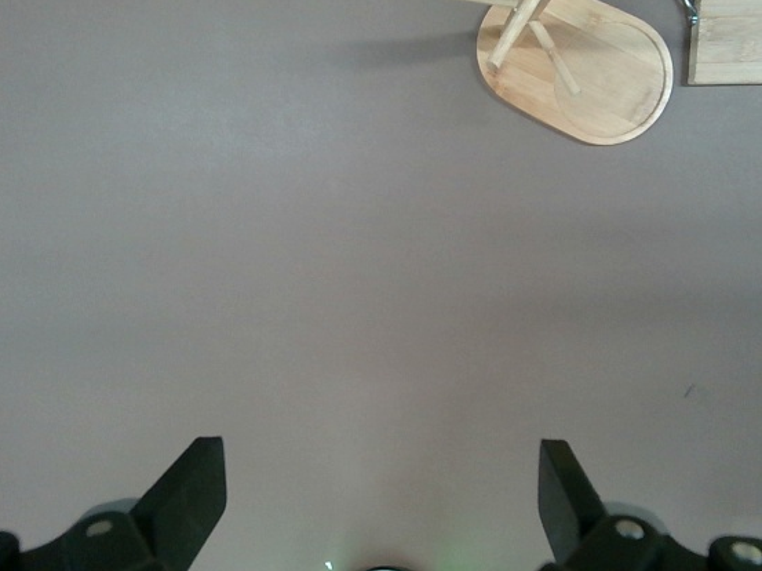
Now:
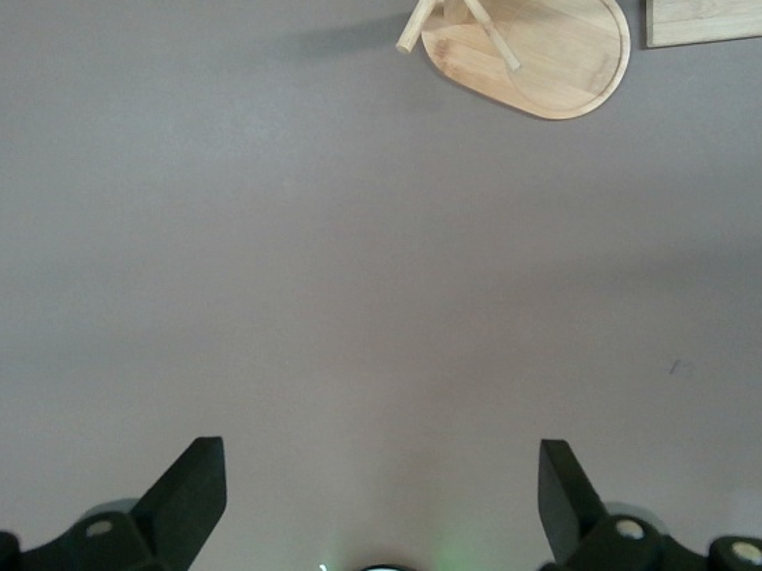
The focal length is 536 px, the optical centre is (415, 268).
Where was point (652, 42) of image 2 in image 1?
[693, 79]
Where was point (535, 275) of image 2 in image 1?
[563, 291]
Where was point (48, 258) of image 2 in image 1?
[90, 237]
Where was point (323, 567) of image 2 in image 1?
[328, 565]
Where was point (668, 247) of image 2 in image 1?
[692, 275]
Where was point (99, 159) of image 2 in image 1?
[152, 144]
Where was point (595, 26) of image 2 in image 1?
[641, 61]
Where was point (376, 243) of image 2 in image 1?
[413, 248]
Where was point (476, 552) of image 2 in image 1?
[480, 560]
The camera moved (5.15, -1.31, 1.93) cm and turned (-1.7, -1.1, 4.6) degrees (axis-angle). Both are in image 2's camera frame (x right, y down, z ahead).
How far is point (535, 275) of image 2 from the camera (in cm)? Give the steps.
Match in image 1: (563, 291)
Lens distortion: small
Corrected for the turn = (563, 291) rotated by (1.7, 1.1, -4.6) degrees = (575, 263)
Shift in x = 575 − 535 = 40 px
Pixels from centre = 575 − 415 = 160 px
Depth = (focal length × move right − pixels from centre × move ahead) ÷ shift = (536 × 5.15 − 160 × 1.93) ÷ 40 = (2760.4 − 308.8) ÷ 40 = 2451.6 ÷ 40 = 61.3 cm
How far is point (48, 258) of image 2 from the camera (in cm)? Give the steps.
Match in image 1: (90, 237)
Lens distortion: small
Corrected for the turn = (90, 237) rotated by (1.7, 1.1, -4.6) degrees = (101, 247)
Shift in x = 101 − 48 = 53 px
Pixels from centre = 101 − 415 = -314 px
Depth = (focal length × move right − pixels from centre × move ahead) ÷ shift = (536 × 5.15 − (-314) × 1.93) ÷ 53 = (2760.4 − (-606.02)) ÷ 53 = 3366.42 ÷ 53 = 63.5 cm
